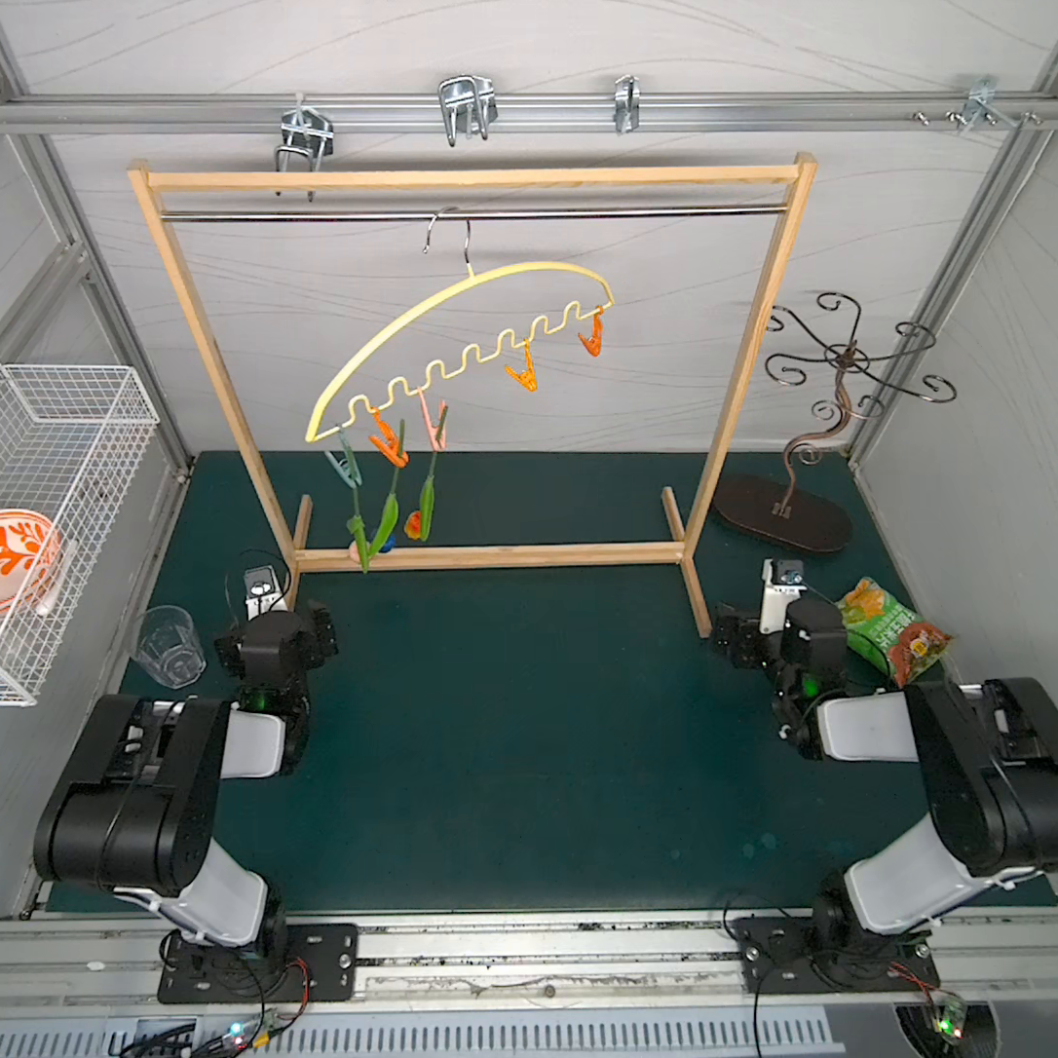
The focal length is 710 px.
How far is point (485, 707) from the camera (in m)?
0.934
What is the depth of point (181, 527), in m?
1.149
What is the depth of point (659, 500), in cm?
118.3
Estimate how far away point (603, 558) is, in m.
1.076
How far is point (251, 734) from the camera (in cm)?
63.6
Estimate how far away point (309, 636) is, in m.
0.868
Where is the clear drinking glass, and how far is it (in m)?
(169, 648), 0.971 m
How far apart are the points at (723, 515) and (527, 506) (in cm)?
31.5
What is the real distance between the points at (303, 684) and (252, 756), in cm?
16.7
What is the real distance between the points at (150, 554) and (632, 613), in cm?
78.4
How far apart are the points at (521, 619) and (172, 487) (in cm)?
68.5
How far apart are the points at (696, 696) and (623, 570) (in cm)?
20.7
